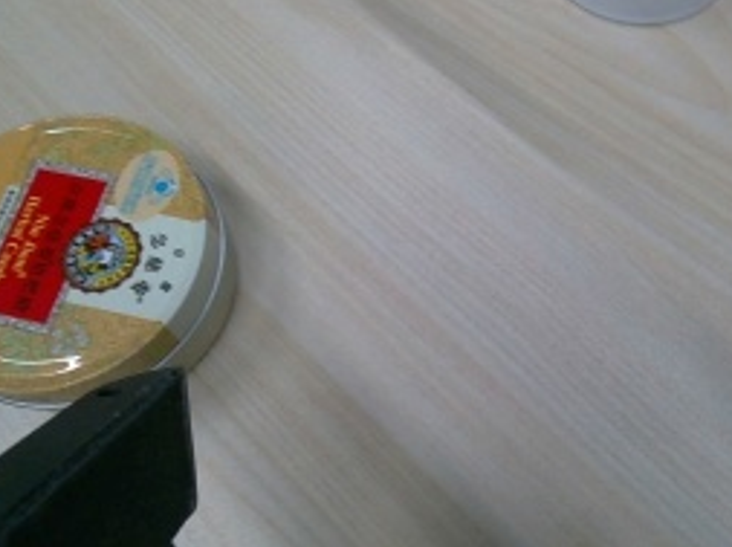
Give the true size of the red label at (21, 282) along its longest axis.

37 millimeters

